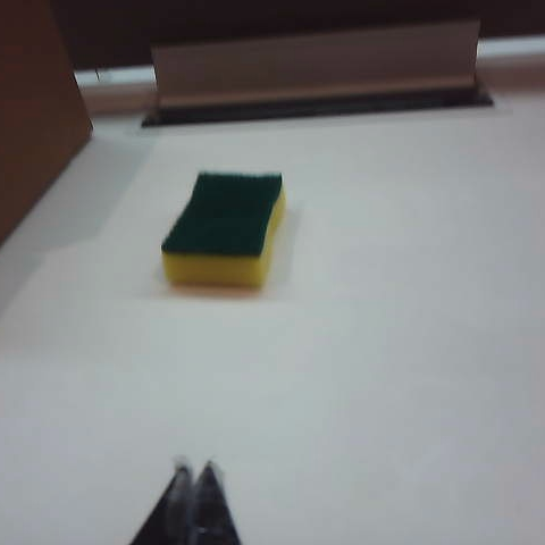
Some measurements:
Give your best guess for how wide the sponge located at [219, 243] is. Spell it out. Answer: seven centimetres
